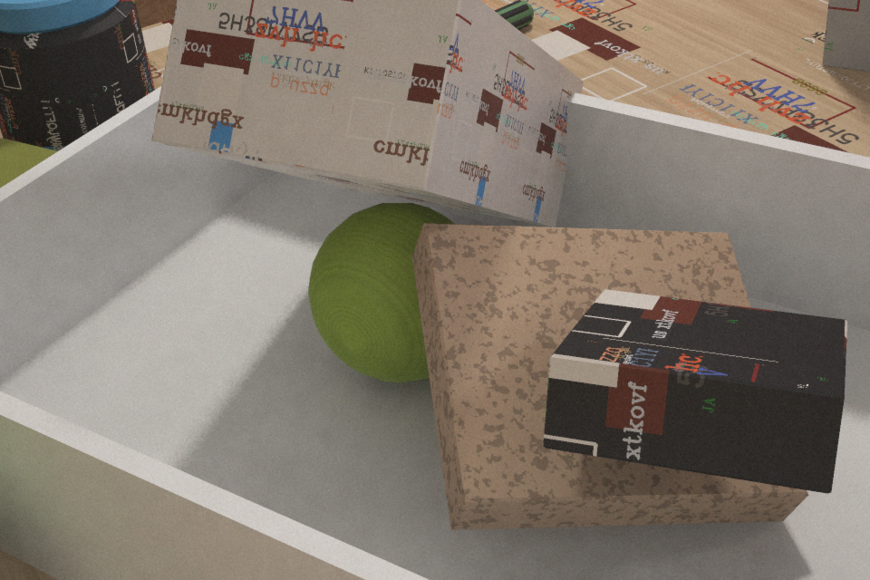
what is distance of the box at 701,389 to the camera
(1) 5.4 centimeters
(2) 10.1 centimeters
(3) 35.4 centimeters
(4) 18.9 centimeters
(3)
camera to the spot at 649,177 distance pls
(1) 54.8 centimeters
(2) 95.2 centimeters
(1)
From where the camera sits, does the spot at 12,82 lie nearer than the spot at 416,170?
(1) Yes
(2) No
(2)
